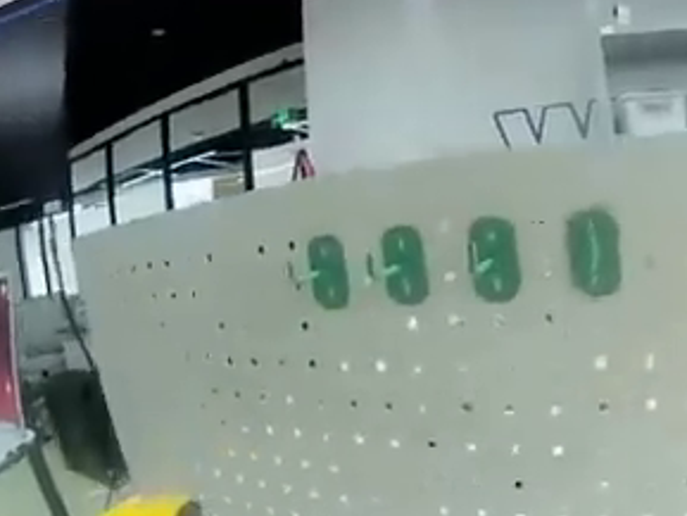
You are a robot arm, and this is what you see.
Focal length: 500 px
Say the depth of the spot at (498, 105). approximately 261.4 cm
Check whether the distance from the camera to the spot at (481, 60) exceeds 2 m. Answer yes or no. yes
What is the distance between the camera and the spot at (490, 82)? approximately 261.8 cm
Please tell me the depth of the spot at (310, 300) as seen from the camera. approximately 31.5 cm
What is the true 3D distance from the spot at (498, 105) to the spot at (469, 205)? approximately 261.4 cm
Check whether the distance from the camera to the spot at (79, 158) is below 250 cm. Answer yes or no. no
